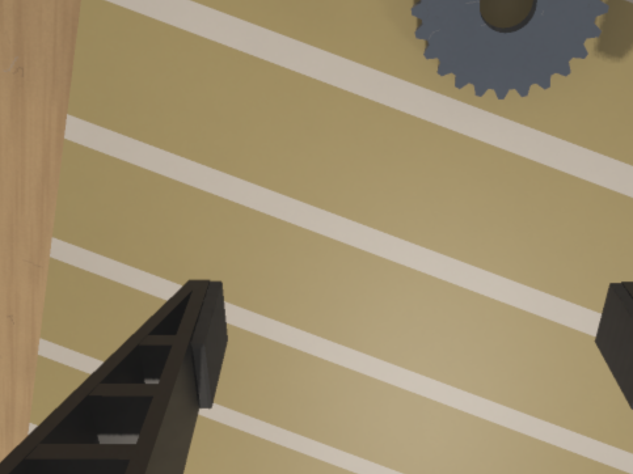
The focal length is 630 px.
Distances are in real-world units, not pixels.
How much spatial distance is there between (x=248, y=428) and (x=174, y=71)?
0.12 m

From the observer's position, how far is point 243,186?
17.2 cm

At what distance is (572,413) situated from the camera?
7.24 inches

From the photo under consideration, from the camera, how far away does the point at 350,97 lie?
155mm

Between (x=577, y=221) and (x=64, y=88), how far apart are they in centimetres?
13.8

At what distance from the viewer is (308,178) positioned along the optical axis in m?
0.17

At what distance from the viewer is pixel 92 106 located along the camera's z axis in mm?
170

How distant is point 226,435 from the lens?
216 mm

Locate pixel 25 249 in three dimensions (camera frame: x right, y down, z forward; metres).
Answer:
(-0.089, 0.004, 0.198)

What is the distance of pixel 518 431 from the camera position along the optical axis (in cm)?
19.1

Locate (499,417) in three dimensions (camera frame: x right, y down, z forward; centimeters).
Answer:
(5.5, 5.4, 19.0)

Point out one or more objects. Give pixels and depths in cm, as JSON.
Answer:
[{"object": "gear", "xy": [548, 17], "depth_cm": 13.1}]

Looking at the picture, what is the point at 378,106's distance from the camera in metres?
0.15

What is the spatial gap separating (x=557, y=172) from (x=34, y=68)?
0.14 metres
